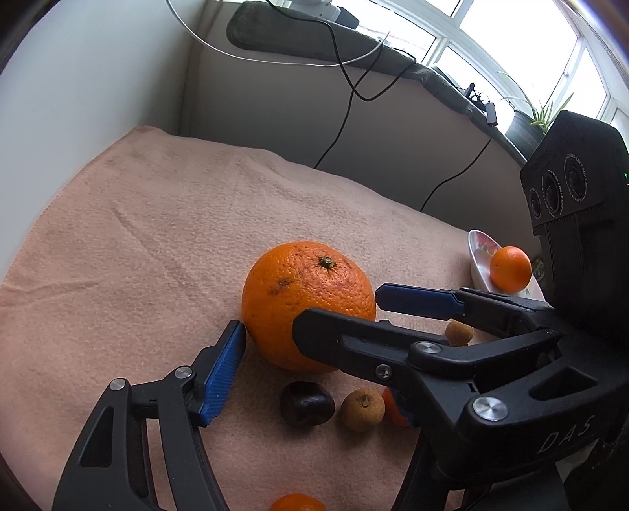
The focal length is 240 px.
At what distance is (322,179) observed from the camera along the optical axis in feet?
0.85

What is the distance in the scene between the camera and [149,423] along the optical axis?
0.254 ft

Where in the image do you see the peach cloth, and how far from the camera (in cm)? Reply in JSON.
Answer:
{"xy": [157, 236], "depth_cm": 14.4}

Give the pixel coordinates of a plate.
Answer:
(478, 256)

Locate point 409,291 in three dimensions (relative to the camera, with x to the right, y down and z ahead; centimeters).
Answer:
(6.2, 1.9, 14.0)

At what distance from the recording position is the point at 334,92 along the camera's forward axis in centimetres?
30.6

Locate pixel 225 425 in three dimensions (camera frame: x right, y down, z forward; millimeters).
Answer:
(-42, 81, 94)

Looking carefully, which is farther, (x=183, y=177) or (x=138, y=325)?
(x=183, y=177)

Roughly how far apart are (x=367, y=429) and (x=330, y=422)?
0.83 inches

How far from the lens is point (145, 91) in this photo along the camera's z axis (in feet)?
0.62

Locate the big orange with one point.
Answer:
(309, 305)

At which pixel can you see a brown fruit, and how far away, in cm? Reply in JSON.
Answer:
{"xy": [362, 404], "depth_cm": 10.9}

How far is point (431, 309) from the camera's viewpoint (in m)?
0.13

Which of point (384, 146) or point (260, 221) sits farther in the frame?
point (384, 146)

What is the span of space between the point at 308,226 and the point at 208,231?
0.08 meters

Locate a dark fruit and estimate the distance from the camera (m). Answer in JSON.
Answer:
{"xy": [307, 404], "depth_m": 0.101}

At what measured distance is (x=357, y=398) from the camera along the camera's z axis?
0.373 ft

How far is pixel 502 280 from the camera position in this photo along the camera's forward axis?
0.25 meters

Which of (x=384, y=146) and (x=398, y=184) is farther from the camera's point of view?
(x=398, y=184)

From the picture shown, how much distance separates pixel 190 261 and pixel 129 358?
74 millimetres

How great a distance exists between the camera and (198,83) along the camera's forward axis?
0.930ft

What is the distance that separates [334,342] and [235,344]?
0.160 feet
